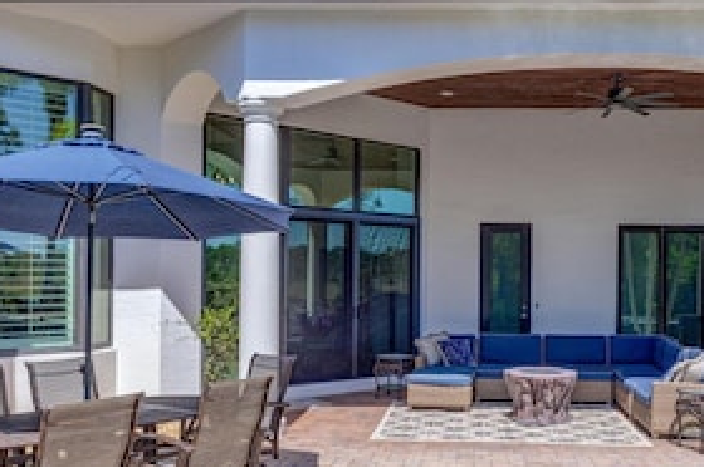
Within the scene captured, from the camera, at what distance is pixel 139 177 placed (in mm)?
4773

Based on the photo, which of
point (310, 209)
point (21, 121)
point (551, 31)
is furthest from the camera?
point (310, 209)

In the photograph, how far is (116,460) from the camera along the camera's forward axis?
4.45m

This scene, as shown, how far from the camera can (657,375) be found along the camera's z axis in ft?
30.4

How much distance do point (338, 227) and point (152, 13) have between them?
13.0 feet

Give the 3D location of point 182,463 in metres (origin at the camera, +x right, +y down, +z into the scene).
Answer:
(-1.03, 1.45, 4.76)

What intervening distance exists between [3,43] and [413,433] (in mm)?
6063

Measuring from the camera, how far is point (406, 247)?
11.8 metres

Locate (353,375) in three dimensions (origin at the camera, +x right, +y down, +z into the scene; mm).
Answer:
(69, 2110, 10956)

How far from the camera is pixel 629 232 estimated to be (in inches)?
464

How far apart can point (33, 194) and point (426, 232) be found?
7.21 meters

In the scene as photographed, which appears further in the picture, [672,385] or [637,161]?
[637,161]

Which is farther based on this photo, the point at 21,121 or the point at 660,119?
the point at 660,119

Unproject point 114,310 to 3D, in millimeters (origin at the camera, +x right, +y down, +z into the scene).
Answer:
(-2870, 974, 9660)

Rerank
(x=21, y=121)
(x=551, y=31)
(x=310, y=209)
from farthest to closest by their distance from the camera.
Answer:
1. (x=310, y=209)
2. (x=21, y=121)
3. (x=551, y=31)

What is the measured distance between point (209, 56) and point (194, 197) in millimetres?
3826

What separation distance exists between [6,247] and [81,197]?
373cm

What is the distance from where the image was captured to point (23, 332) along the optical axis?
28.7 ft

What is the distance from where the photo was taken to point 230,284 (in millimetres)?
10087

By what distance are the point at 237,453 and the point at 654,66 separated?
18.7ft

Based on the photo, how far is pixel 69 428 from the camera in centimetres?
414

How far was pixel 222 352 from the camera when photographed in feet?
28.8

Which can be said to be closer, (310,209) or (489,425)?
(489,425)
